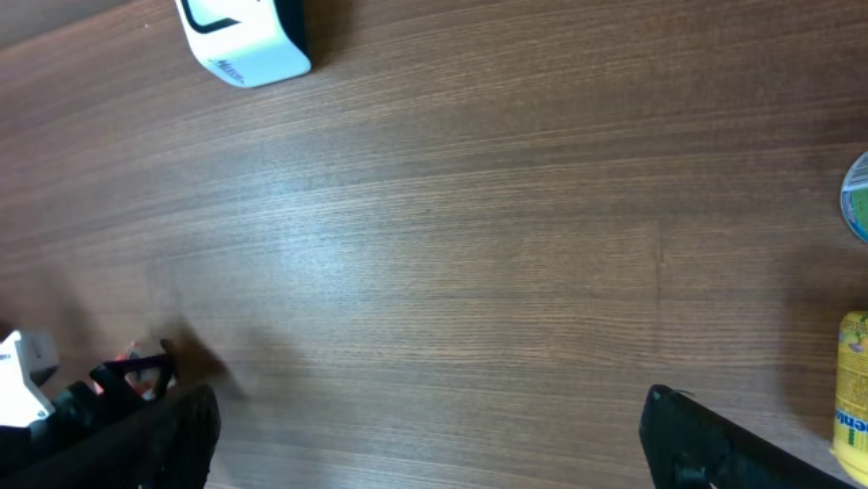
Question: Does aligning the hand with the yellow container near (855,340) involve moving right?
Answer: yes

Question: Along the approach axis only, how far from the fingertips to the yellow container near (855,340)? Say it as you would aloud.
Answer: thirteen centimetres

